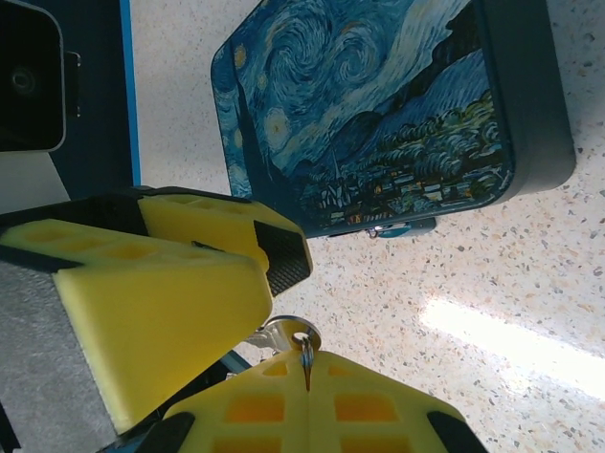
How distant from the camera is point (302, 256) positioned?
0.358 ft

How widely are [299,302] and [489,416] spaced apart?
0.556 ft

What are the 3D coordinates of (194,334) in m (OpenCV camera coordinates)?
(-0.022, 0.022, 0.077)

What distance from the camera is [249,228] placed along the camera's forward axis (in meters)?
0.113

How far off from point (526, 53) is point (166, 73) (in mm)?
467

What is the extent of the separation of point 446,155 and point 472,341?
129 millimetres

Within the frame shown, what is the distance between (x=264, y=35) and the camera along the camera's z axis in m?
0.199

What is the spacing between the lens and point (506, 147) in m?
0.115

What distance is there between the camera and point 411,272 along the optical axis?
0.237 m

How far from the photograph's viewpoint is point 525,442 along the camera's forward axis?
194 millimetres

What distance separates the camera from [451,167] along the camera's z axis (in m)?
0.130

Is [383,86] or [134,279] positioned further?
[383,86]

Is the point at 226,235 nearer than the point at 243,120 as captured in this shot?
Yes

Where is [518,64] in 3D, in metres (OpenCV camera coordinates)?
(0.074, -0.056, 0.128)

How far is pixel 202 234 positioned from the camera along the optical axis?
0.120m

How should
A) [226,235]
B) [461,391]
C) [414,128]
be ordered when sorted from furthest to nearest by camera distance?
[461,391], [414,128], [226,235]

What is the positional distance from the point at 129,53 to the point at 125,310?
68.7 cm
